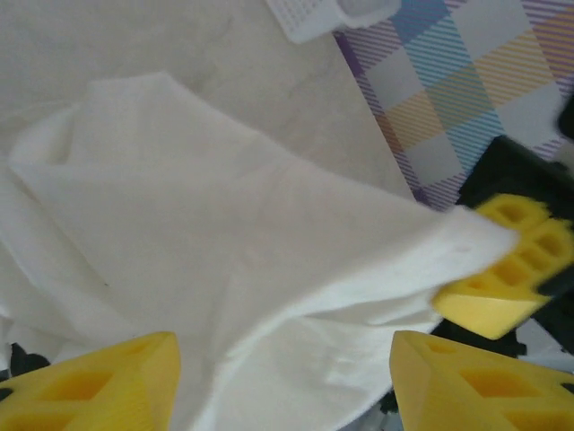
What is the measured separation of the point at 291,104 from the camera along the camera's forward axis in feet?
1.605

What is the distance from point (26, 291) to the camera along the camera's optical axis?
0.729 ft

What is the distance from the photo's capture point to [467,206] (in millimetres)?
162

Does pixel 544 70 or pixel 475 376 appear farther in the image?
pixel 544 70

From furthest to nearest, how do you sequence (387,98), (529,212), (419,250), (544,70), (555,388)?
1. (387,98)
2. (544,70)
3. (529,212)
4. (419,250)
5. (555,388)

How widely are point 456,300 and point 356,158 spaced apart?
44.5 cm

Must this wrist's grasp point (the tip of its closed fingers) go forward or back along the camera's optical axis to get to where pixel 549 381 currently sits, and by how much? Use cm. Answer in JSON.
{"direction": "back", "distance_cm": 2.8}

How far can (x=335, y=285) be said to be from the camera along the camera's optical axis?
5.02 inches

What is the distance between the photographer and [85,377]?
0.071m

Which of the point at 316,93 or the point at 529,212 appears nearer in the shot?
the point at 529,212

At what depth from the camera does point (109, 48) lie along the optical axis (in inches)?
12.97

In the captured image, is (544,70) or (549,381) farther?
(544,70)

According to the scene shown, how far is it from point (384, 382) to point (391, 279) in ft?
0.236

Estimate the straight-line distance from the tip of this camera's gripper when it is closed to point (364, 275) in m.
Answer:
0.047

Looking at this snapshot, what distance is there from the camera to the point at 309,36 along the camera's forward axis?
0.506 m

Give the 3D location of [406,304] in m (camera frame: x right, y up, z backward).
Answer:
(0.053, -0.037, -0.149)

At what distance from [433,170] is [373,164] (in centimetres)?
17.7

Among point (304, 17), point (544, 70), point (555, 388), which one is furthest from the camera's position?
point (544, 70)

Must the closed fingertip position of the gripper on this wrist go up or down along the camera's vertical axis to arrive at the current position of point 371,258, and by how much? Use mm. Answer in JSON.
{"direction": "up", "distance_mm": 20}

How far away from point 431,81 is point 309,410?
2.062 feet

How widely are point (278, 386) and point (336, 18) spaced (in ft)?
1.446

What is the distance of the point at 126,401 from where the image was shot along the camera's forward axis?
65mm

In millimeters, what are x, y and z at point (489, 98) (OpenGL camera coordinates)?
(352, 201, -592)

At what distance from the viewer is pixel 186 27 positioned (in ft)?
1.315

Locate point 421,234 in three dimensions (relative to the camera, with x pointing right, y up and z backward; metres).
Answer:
(0.050, -0.006, -0.125)

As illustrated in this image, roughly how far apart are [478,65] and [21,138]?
644 mm

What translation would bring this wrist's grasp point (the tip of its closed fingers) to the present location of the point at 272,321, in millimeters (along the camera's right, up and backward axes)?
(-4, -4, -40)
